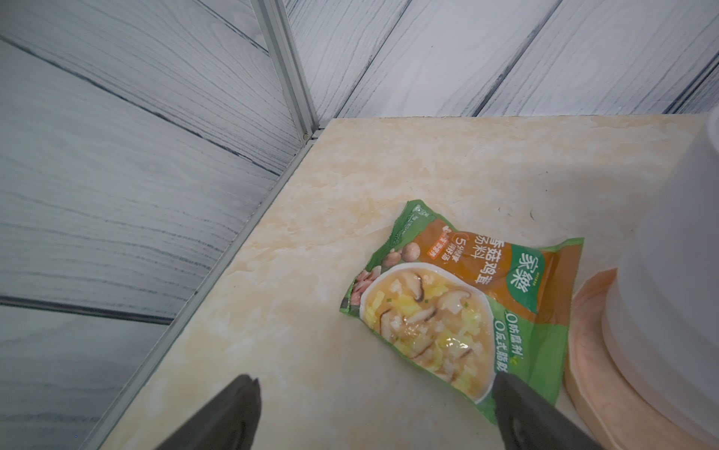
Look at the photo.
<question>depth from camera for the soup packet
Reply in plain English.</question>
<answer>The soup packet sits about 17.7 cm away.</answer>
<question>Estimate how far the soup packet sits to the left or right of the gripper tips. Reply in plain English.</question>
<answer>That's 6.9 cm right.</answer>
